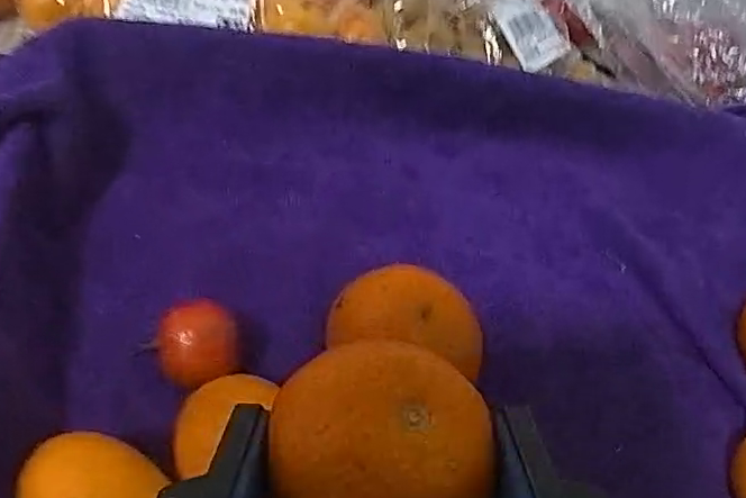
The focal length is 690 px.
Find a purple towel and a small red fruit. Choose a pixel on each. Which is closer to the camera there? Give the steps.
Purple towel: at (392, 165), depth ≈ 26.1 cm
Small red fruit: at (200, 340), depth ≈ 16.3 cm
Depths: 16.3 < 26.1
Closer: small red fruit
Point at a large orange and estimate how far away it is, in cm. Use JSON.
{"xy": [381, 452], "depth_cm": 10.0}
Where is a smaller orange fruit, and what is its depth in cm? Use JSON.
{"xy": [83, 491], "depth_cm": 12.0}
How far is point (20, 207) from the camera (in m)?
0.166
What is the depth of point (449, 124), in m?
0.273
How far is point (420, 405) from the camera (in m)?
0.105
